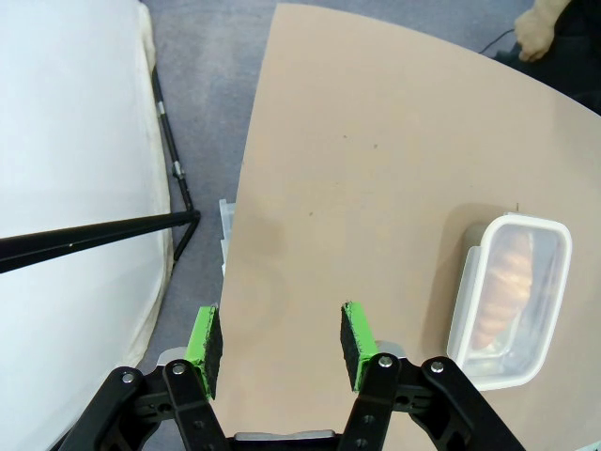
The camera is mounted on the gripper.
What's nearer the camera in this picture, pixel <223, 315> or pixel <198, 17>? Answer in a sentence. In the comparison between pixel <223, 315> and pixel <198, 17>, the closer to the camera is pixel <223, 315>.
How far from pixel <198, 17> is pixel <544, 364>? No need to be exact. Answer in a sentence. distance from pixel <544, 364> to pixel <198, 17> is roughly 155 centimetres
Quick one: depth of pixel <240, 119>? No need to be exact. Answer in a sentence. The picture puts pixel <240, 119> at a depth of 123 centimetres.
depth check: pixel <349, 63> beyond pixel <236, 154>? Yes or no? No
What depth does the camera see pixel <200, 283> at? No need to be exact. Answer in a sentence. Pixel <200, 283> lies at roughly 130 centimetres from the camera.
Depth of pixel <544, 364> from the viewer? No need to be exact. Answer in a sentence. Seen from the camera, pixel <544, 364> lies at a depth of 37 centimetres.
